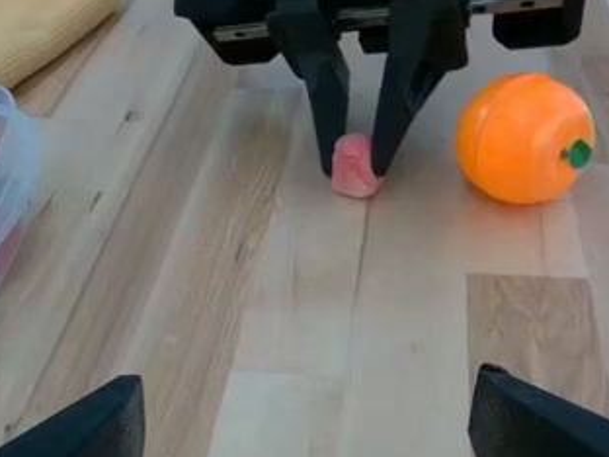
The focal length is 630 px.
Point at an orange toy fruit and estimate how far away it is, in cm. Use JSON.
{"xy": [526, 120], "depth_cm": 26.0}
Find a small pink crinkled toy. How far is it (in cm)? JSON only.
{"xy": [358, 182], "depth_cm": 29.9}
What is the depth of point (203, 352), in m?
0.258
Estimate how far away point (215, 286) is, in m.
0.282
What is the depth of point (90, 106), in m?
0.405
